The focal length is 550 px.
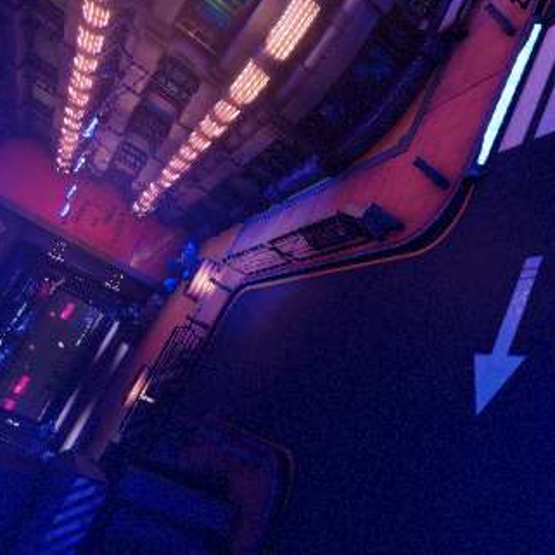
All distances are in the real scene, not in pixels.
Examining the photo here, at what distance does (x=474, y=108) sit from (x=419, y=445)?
887 cm

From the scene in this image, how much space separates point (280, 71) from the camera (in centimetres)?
1746

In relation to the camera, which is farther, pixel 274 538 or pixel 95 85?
pixel 95 85

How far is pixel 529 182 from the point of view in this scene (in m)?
10.3

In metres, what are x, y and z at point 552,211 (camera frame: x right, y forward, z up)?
(4.89, 9.26, 1.16)

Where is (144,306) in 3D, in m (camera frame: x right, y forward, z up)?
(-9.13, 41.23, -2.23)

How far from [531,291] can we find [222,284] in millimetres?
17075

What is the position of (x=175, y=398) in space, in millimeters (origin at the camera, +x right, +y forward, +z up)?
(-4005, 23339, -5043)

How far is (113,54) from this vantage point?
2196 cm

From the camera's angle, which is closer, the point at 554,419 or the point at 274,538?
the point at 554,419

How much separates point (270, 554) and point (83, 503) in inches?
166

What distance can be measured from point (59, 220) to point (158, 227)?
5.68 m

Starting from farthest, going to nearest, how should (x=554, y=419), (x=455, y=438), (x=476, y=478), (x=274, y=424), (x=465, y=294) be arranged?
(x=274, y=424) > (x=465, y=294) > (x=455, y=438) > (x=476, y=478) > (x=554, y=419)

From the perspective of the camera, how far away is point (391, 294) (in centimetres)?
1266

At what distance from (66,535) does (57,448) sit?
1341 inches

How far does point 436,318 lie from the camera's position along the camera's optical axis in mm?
10596

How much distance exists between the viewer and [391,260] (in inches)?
535

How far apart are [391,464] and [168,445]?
13.5 meters

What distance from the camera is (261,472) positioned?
13.1 m

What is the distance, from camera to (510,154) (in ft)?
37.4

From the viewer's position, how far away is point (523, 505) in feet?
22.0

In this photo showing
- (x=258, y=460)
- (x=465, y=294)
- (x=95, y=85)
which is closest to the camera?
(x=465, y=294)

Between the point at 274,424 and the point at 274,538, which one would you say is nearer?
the point at 274,538
